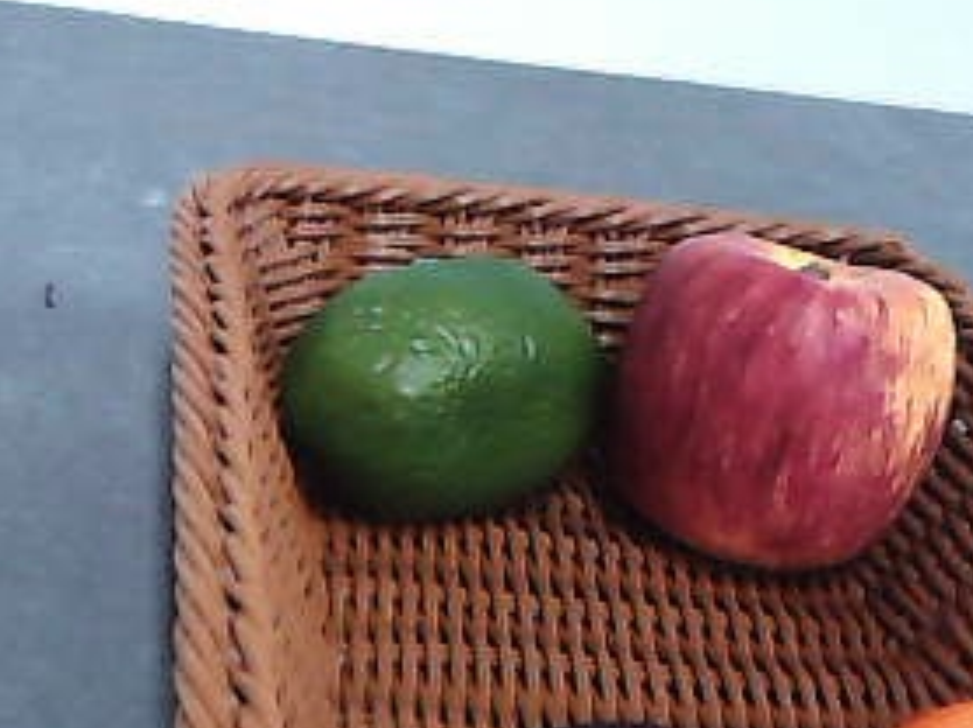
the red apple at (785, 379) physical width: 67 millimetres.
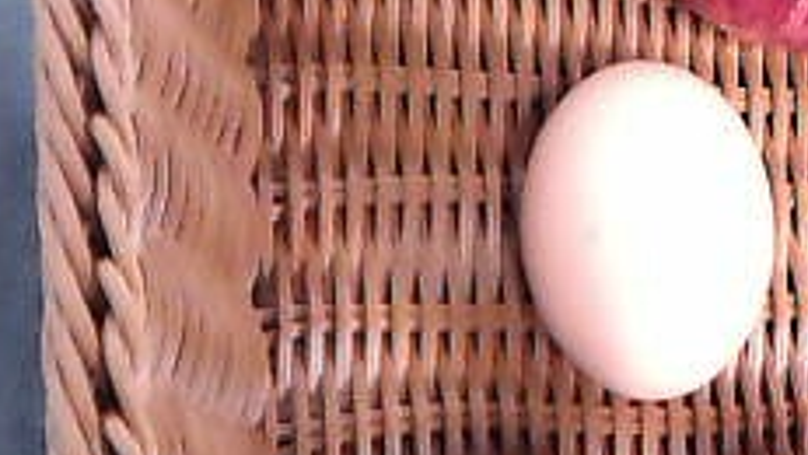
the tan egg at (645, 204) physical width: 42 millimetres.
